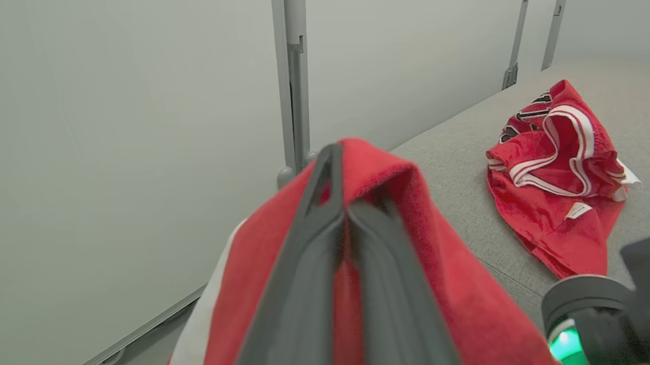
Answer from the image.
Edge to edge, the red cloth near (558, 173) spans 13.8 cm.
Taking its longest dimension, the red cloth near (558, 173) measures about 20.7 cm.
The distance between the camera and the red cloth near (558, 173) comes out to 46.8 cm.
